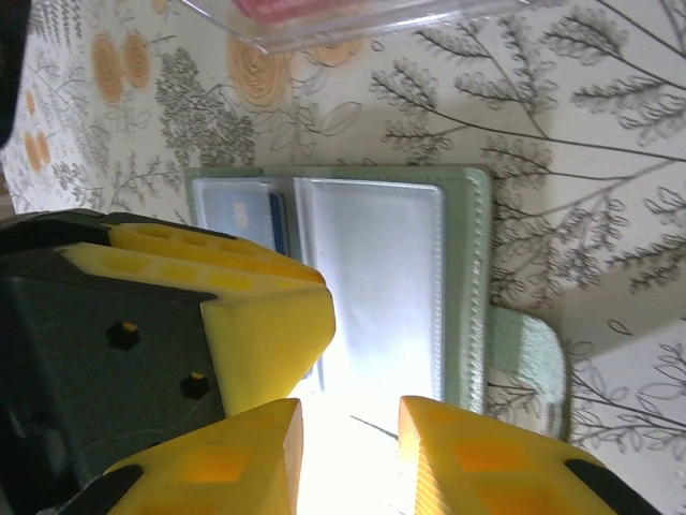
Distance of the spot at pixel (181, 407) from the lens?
about 0.09 meters
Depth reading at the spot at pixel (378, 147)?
about 0.14 meters
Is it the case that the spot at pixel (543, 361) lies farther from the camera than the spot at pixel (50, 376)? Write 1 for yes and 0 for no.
1
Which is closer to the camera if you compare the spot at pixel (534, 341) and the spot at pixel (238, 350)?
the spot at pixel (238, 350)
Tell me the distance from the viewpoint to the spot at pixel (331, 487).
about 0.21 meters
